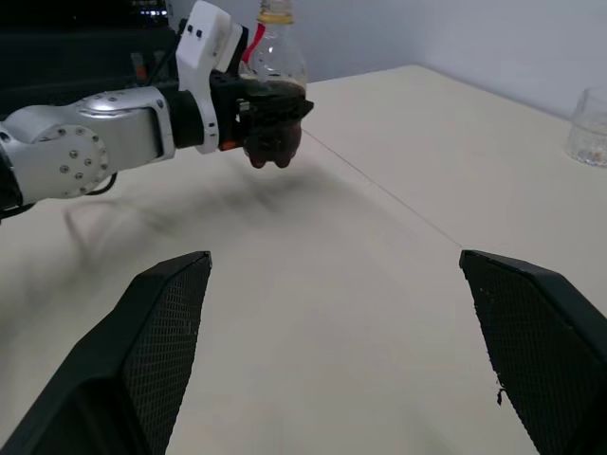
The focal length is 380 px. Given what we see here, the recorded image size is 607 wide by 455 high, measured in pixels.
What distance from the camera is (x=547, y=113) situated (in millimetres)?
655

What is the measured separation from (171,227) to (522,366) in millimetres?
347

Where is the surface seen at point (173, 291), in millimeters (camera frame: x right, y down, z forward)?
(-26, 13, 76)

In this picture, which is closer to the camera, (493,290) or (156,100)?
(493,290)

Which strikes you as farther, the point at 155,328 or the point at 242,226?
the point at 242,226

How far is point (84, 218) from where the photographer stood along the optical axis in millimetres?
389

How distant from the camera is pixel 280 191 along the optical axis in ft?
1.43

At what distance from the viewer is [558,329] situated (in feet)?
0.21

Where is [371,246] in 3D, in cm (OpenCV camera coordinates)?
(7.0, 1.7, 36.0)

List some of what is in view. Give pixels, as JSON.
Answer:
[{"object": "clear bottle", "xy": [272, 59]}]

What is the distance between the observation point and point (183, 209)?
399mm

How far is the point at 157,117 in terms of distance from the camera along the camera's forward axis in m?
0.29

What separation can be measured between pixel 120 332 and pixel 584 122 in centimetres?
62.7

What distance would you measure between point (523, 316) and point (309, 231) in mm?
304

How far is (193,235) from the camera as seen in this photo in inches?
14.54

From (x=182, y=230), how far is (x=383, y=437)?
25.6 cm

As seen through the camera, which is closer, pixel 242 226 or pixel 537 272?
pixel 537 272

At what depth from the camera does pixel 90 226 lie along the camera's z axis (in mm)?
380
